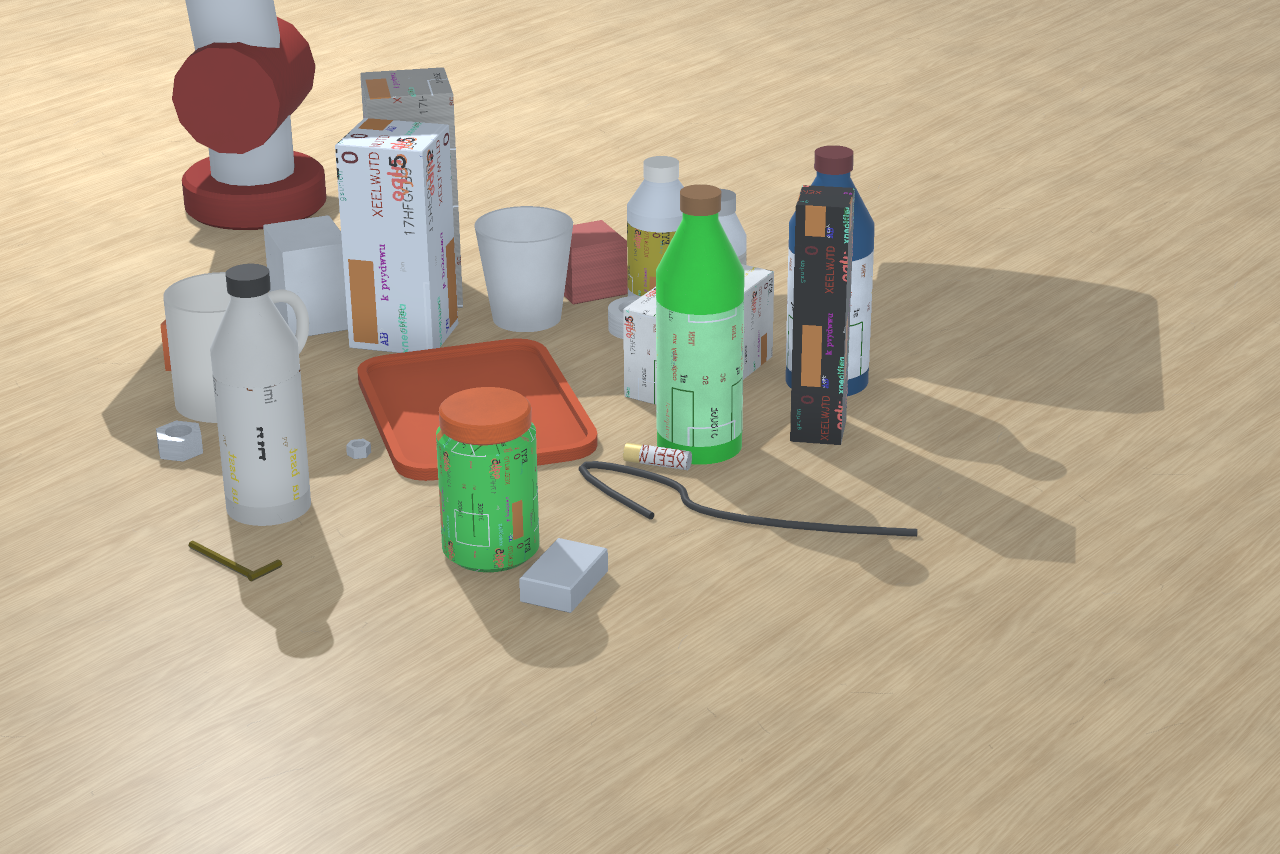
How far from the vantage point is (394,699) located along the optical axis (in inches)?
56.99

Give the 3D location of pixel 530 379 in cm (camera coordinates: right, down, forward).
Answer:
(-8.8, -3.8, 185.3)

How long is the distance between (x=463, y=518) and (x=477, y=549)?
0.024m

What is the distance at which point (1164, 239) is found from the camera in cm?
211.4

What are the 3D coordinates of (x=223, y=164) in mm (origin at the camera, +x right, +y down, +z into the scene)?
(-390, -246, 2156)

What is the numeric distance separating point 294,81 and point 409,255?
1.165 feet

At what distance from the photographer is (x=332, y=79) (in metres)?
2.547

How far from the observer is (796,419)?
1749mm

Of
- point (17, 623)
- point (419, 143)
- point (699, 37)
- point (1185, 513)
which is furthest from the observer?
point (699, 37)

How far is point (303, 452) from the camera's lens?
5.404ft

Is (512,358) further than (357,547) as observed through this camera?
Yes

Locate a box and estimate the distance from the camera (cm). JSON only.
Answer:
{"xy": [821, 313], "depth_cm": 170.6}

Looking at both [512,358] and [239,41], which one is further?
[239,41]

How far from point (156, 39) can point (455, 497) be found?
4.278ft

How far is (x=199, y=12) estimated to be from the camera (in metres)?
2.092

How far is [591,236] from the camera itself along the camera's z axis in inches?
78.49

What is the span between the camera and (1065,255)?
2082 mm

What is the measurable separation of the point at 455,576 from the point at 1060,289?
693 mm
